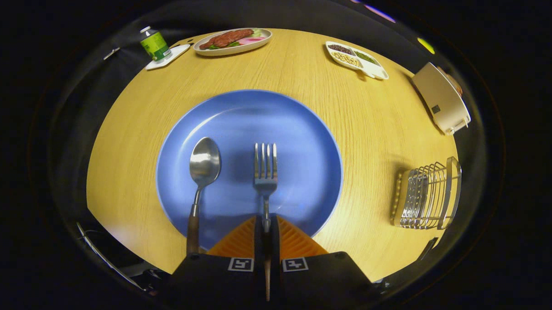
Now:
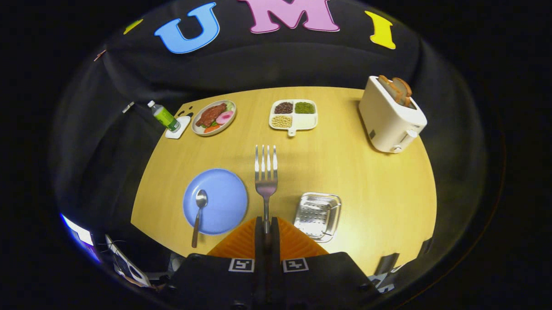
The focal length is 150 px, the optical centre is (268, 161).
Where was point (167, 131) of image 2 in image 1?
[151, 62]
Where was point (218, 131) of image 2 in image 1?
[240, 51]
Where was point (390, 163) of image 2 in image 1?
[442, 145]
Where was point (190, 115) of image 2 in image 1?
[190, 43]
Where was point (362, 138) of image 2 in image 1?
[424, 110]
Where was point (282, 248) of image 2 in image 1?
on the gripper
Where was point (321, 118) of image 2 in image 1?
[386, 74]
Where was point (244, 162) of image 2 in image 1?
[300, 93]
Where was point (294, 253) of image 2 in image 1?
on the gripper
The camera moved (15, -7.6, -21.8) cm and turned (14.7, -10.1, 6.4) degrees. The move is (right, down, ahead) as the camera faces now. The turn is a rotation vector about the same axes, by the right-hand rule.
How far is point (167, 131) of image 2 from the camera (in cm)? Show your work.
Same point in image 1: (151, 62)
Lens distortion: too large to triangulate
Estimated depth ≈ 64.3 cm
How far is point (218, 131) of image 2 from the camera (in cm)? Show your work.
Same point in image 1: (240, 51)
Lens distortion: too large to triangulate
Estimated depth ≈ 52.0 cm
